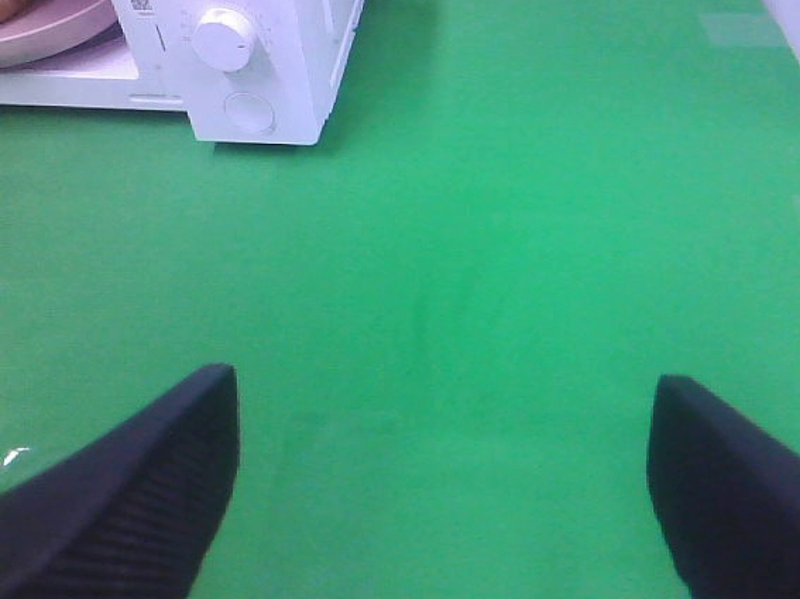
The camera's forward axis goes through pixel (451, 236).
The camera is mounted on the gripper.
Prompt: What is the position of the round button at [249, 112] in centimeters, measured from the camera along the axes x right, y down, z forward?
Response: (-14.3, -8.7, 49.8)

